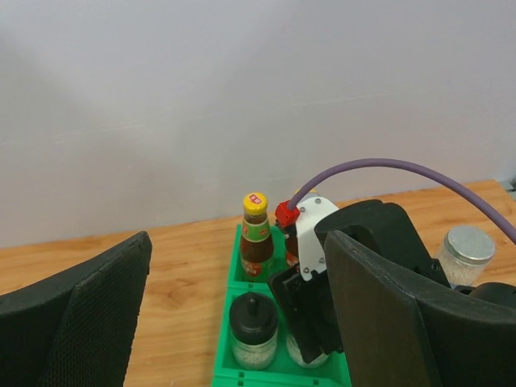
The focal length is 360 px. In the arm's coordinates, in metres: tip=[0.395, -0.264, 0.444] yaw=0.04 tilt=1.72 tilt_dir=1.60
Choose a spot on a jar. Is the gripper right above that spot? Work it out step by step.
Jar: pixel (467, 250)
Where the gripper would land: below the image
Error right in the image ≈ 0.277 m
Error up in the image ≈ 0.197 m
Image right, in the arm's axes = (cos(yaw), sin(yaw)) = (cos(0.04), sin(0.04)) = (0.999, 0.040)
Image up, in the arm's axes = (-sin(yaw), cos(yaw)) = (-0.040, 0.999)
Move = error right × image right + error up × image up = 0.277 × (0.999, 0.040) + 0.197 × (-0.040, 0.999) = (0.269, 0.208) m
Target = tip + move = (0.395, -0.264) + (0.269, 0.208) = (0.664, -0.056) m
Length of the move = √(0.269² + 0.208²) = 0.340 m
Lined up (within 0.02 m)? 0.340 ≥ 0.02, so no
